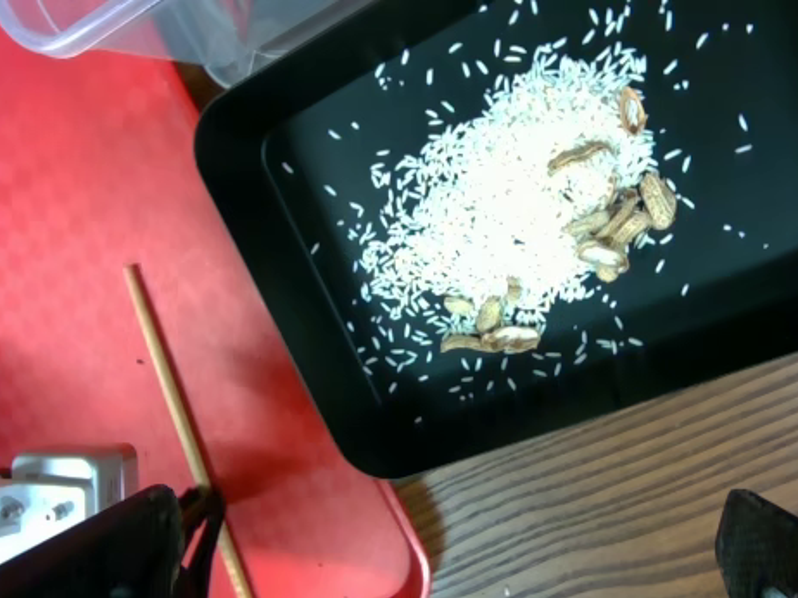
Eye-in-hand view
Centering the tool tip on the red serving tray at column 52, row 192 calls for a sideways translation of 8.7 inches left.
The along-axis distance from the fingertips to the red serving tray at column 52, row 192 works out to 9.1 inches.
Looking through the wrist camera, the vertical separation between the gripper's forward line and the red serving tray at column 52, row 192 is 0.1 inches up.
